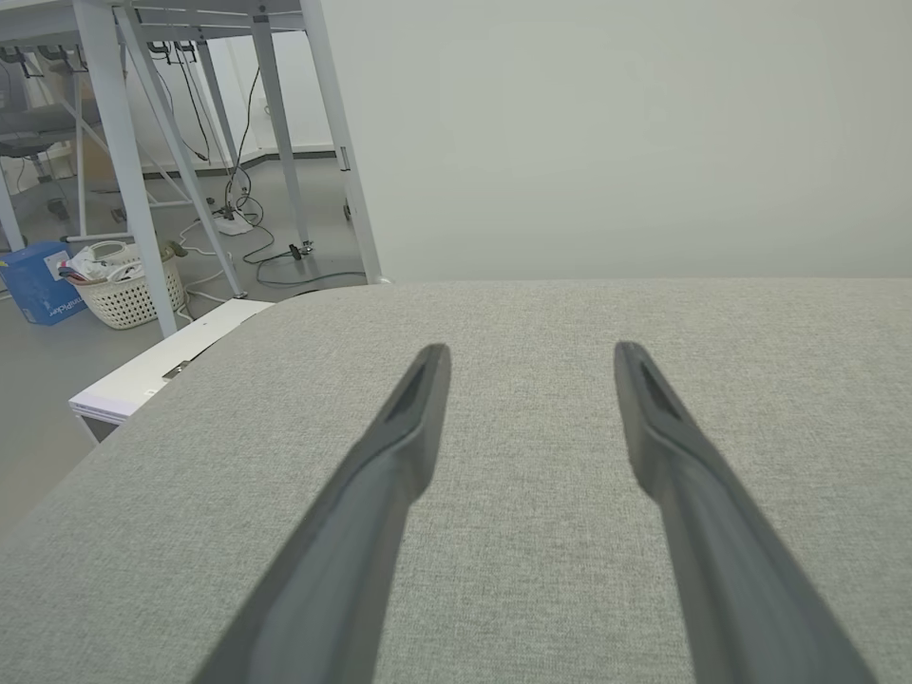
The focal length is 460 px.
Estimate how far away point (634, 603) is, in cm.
20.0
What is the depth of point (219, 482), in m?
0.28
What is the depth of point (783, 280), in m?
0.45
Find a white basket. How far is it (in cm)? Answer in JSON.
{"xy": [129, 285], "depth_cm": 120.4}
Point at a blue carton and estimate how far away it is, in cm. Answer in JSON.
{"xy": [33, 280], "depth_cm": 125.5}
